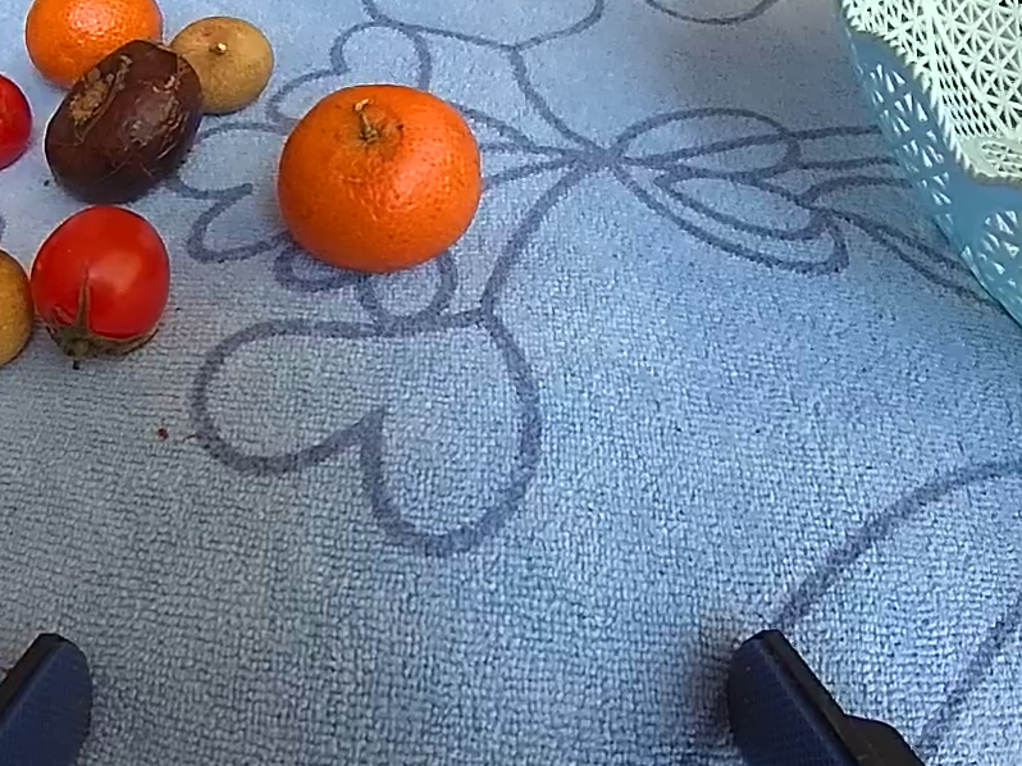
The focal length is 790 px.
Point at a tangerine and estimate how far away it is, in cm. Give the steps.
Pixel: (381, 174)
Endpoints: (278, 178), (479, 178)
Size in pixels = 479 - 278 = 201 px
True size ≈ 3.7 cm
Depth = focal length × true size / size in pixels = 790 × 3.7 / 201 = 14.5 cm
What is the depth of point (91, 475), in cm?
12.8
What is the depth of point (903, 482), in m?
0.12
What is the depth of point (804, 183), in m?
0.17
